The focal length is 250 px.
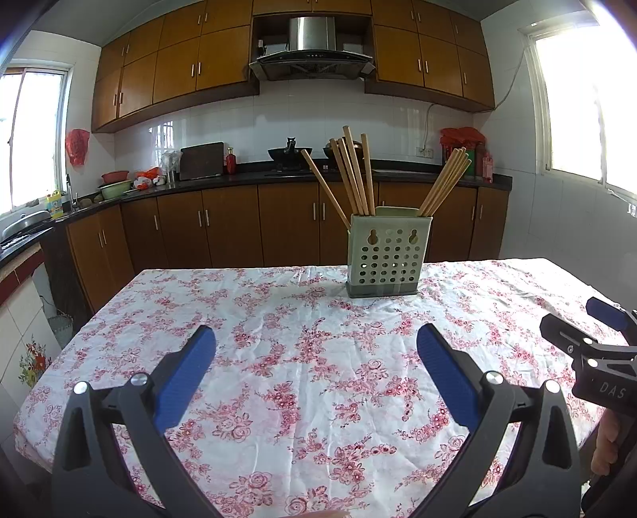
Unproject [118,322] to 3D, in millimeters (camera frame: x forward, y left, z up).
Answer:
(311, 346, -108)

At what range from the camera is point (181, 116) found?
5.541ft

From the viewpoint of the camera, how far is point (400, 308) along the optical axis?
1.230 feet

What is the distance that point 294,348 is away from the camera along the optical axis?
0.298m

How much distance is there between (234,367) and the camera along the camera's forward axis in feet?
0.857

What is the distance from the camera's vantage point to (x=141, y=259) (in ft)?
5.166

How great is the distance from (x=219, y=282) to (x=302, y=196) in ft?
3.608

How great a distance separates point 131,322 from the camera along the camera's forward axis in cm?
31.6

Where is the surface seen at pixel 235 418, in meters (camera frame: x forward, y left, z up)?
(0.196, 0.080, -0.156)

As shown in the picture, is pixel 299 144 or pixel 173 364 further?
pixel 299 144

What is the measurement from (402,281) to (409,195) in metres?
1.261

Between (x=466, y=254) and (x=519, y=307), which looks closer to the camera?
(x=519, y=307)

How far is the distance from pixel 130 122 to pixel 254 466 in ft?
8.637

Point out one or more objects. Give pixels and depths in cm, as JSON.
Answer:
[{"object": "wok", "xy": [289, 154], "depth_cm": 149.6}, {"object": "pale green perforated utensil holder", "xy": [384, 257], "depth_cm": 38.7}]

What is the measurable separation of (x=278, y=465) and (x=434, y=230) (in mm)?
1714

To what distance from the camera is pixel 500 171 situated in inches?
60.83

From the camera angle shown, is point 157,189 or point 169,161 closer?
point 157,189

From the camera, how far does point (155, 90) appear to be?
124.8 centimetres
